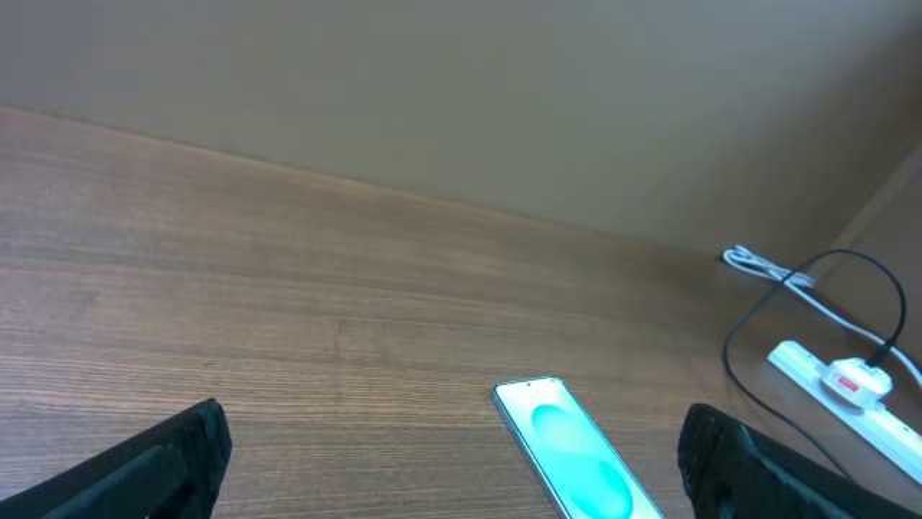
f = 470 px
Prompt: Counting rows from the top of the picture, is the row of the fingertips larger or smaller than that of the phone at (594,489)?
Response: smaller

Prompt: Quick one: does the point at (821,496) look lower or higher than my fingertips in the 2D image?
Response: lower

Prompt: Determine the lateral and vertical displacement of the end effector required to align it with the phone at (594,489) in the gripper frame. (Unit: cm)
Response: 8.9 centimetres to the right, 20.0 centimetres down

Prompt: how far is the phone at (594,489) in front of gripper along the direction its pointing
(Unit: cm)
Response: 14.0 centimetres

